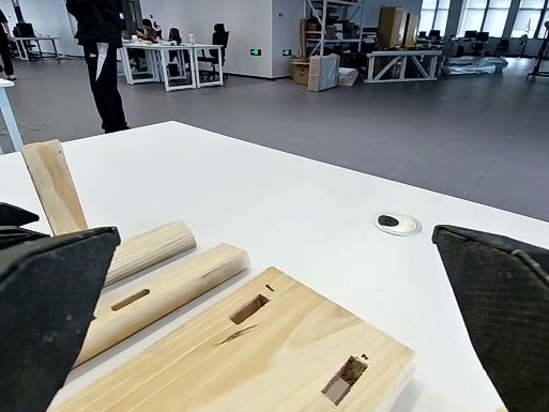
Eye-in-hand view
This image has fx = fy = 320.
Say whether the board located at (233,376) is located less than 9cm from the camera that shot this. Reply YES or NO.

NO

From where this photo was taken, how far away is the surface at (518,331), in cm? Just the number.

6.5

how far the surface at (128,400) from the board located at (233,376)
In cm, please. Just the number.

6.1

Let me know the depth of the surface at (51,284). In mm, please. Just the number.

67

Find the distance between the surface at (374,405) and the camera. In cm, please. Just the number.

18.3

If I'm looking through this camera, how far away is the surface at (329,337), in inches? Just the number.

8.8

